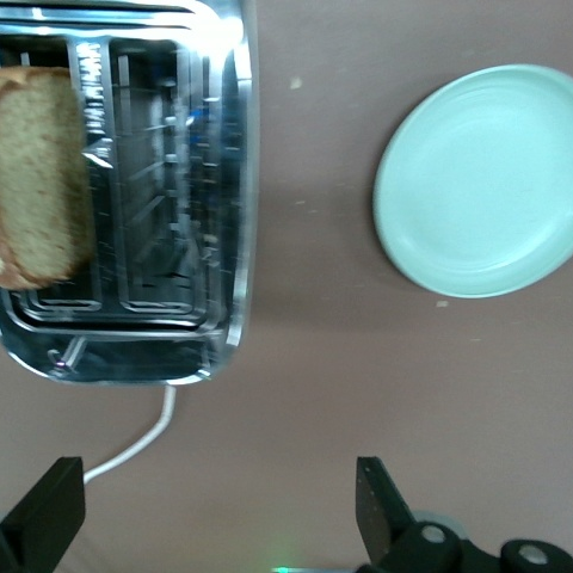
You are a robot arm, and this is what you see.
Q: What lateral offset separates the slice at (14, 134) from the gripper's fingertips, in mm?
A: left: 95 mm
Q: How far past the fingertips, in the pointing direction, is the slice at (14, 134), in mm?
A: roughly 51 mm
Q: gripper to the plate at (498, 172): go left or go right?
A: right
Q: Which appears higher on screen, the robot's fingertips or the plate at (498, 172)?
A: the plate at (498, 172)
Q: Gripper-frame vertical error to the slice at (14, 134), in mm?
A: up: 128 mm
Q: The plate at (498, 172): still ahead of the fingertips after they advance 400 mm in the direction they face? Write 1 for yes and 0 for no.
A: 0
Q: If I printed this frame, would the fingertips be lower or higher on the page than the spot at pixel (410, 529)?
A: higher
